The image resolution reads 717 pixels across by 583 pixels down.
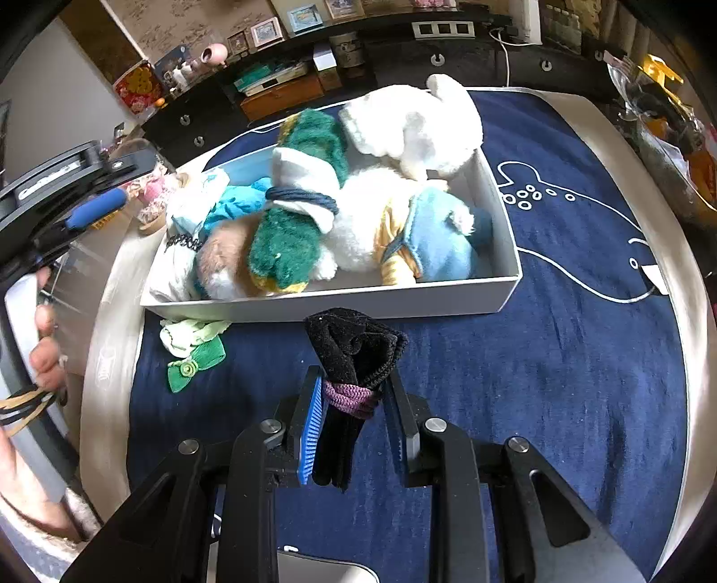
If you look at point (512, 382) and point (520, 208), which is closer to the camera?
point (512, 382)

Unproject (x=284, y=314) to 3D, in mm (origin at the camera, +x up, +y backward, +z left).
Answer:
(-7, -188, 46)

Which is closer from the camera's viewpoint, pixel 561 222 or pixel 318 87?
pixel 561 222

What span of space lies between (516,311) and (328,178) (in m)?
0.147

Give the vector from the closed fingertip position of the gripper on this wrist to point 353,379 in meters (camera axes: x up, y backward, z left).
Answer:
(0.007, 0.025, 0.000)

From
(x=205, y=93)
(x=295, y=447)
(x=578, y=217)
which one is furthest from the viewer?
(x=205, y=93)

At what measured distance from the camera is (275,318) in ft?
0.645

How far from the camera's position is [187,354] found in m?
0.212

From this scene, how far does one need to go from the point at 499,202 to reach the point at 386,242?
0.254ft

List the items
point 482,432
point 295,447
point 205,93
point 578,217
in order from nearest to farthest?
point 295,447 < point 482,432 < point 578,217 < point 205,93

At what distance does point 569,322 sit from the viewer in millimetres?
147

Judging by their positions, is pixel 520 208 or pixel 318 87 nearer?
pixel 520 208

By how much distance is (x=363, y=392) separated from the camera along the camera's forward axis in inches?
4.04

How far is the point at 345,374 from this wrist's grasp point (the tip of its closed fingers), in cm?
2.8

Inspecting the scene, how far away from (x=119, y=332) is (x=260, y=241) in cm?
31.1

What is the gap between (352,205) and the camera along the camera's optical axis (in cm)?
15.6

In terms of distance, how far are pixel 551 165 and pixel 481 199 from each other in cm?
12.4

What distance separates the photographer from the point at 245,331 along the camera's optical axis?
0.703 ft

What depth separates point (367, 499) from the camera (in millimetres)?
142

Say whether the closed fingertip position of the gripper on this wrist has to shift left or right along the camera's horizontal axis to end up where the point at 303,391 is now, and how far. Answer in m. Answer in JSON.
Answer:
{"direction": "left", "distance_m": 0.018}

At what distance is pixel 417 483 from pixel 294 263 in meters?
0.116

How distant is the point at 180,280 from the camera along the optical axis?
0.658 ft

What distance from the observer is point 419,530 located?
4.88 inches

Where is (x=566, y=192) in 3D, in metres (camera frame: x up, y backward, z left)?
(0.105, -0.183, -0.203)

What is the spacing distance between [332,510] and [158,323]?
252mm

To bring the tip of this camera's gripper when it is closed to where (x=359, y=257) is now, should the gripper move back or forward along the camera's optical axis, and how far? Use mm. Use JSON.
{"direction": "forward", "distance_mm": 39}

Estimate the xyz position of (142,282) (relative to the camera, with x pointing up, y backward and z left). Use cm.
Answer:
(2.9, -29.9, 28.6)
